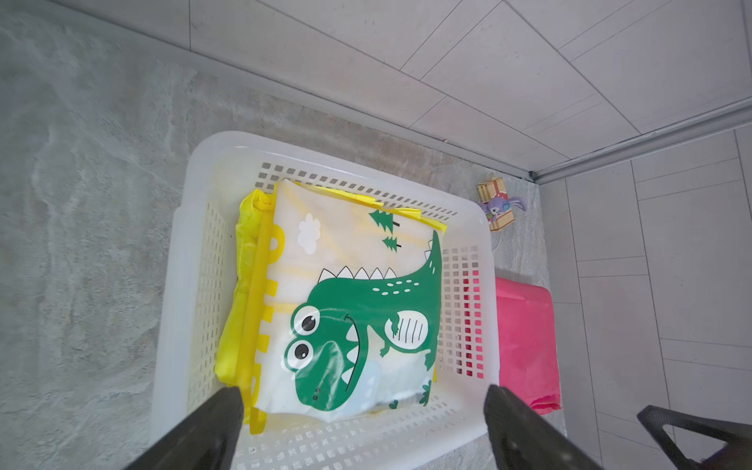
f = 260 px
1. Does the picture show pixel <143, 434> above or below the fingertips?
Below.
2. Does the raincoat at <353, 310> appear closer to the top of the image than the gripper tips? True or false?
True.
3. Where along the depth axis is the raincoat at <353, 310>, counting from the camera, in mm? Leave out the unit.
250
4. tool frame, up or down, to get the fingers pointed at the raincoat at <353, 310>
down
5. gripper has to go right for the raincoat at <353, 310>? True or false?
False.
